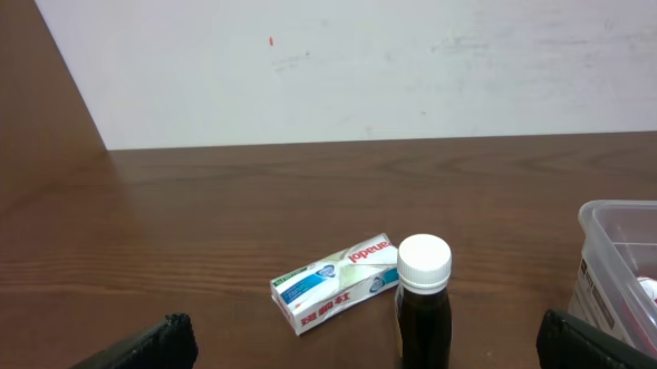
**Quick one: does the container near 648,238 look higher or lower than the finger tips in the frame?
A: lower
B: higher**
B

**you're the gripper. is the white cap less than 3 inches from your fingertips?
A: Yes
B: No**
B

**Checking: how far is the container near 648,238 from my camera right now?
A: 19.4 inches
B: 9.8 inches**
B

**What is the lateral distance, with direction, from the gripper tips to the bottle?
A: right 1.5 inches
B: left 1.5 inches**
A

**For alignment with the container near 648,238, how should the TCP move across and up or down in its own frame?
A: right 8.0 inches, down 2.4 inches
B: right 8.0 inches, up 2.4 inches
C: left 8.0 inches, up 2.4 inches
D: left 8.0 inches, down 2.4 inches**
A

